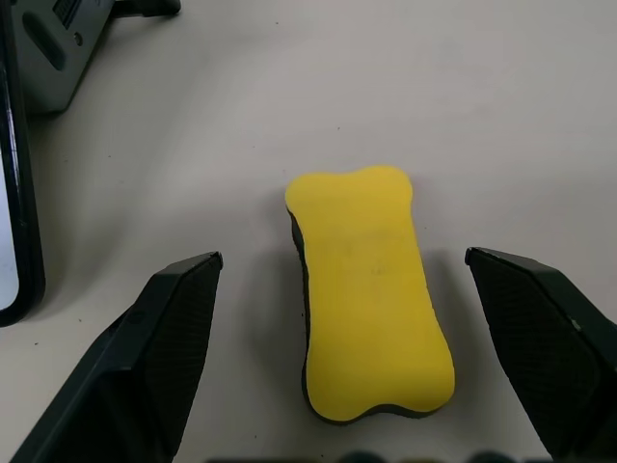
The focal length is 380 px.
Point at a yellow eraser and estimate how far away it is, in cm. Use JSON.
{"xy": [378, 352], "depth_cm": 8.9}
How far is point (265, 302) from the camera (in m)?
0.112
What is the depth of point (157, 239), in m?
0.123
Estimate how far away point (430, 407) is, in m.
0.086
